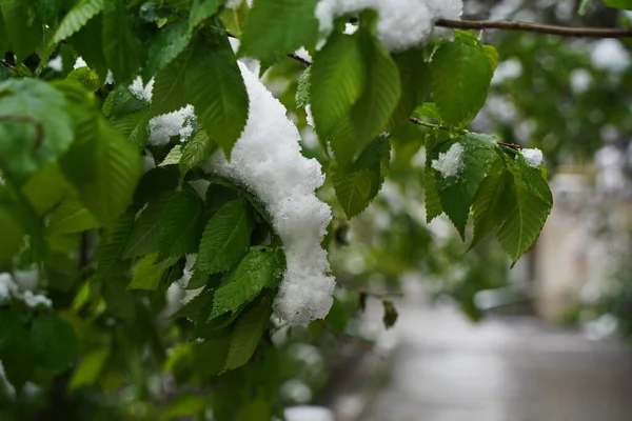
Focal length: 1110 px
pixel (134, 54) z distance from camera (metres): 0.669
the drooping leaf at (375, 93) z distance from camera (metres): 0.627
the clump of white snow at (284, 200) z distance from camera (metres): 0.777
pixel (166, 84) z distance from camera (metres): 0.688
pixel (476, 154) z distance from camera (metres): 0.722
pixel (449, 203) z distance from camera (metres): 0.704
